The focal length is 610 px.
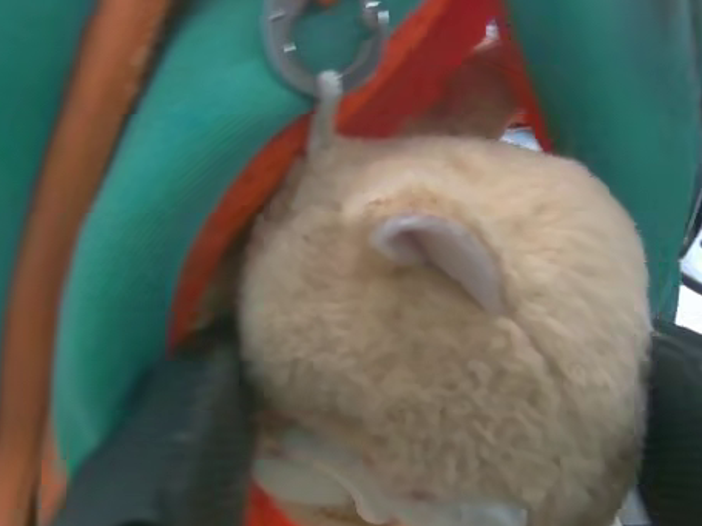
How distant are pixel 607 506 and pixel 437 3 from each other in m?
0.068

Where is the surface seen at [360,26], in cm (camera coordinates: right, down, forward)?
(0.1, -2.8, 7.3)

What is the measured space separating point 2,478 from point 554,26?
0.337 ft

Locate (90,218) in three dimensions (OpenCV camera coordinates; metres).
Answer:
(-0.031, -0.005, 0.074)

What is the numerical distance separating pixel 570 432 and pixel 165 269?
5.1 cm

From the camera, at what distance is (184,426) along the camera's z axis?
0.219 ft

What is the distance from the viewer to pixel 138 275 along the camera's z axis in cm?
7.1

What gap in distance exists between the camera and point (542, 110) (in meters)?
0.095

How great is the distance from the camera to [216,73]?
0.072 m

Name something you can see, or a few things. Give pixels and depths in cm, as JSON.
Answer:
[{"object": "tan plush cat toy", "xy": [448, 364], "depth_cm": 7.0}]

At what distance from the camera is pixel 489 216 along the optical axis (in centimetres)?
7.3

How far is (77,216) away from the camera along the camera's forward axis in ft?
0.256

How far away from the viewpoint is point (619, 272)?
7.4 cm

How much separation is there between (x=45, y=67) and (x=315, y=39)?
0.032 meters

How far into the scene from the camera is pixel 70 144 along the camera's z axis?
7.5 cm
